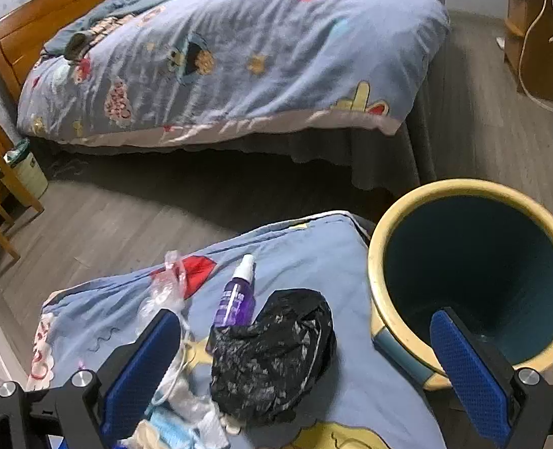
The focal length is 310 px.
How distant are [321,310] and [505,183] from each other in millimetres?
709

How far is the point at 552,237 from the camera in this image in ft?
0.864

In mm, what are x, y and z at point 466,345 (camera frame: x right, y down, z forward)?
(59, 39, 80)

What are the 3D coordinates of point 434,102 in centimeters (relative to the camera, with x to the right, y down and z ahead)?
(57.1, -45.5, 97.5)

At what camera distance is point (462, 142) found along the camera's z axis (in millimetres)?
796

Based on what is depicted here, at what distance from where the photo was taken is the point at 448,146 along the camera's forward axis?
0.795 meters

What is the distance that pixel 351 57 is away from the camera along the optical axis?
0.346 meters

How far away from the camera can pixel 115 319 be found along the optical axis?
35.8 centimetres

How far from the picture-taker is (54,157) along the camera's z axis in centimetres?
144.4

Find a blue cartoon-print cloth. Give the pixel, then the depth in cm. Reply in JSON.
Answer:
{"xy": [339, 251], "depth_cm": 35.3}

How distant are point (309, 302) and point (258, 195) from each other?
572mm

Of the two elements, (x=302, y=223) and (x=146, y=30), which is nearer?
(x=302, y=223)

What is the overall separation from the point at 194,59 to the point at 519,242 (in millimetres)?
683

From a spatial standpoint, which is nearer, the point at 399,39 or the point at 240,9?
the point at 399,39

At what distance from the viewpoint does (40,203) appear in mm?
1215

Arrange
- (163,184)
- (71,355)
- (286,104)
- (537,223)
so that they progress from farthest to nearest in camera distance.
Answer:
1. (163,184)
2. (286,104)
3. (71,355)
4. (537,223)

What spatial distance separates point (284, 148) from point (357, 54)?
30.9 centimetres

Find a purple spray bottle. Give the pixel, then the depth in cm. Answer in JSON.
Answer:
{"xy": [236, 291], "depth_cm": 32.8}

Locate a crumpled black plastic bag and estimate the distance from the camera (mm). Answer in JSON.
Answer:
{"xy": [273, 357], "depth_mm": 247}

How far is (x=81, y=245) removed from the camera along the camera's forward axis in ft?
2.895
